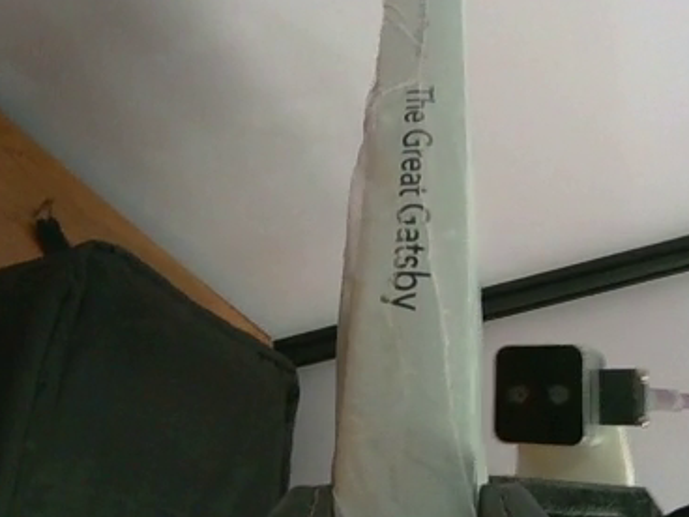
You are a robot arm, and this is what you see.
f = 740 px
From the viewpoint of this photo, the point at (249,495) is 515 mm away.
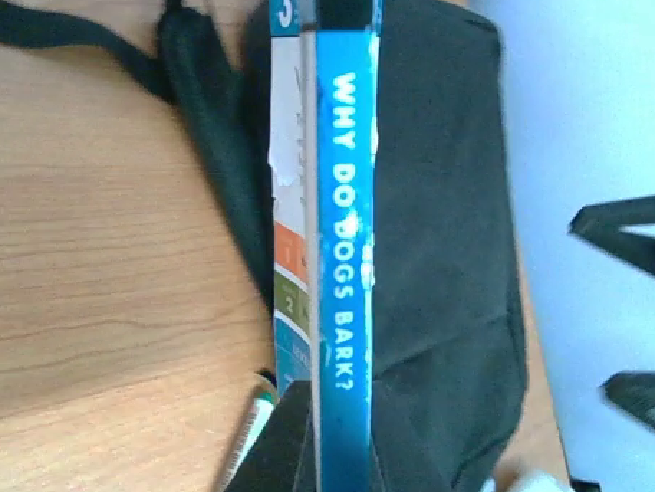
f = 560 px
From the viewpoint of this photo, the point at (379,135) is 409 mm away.
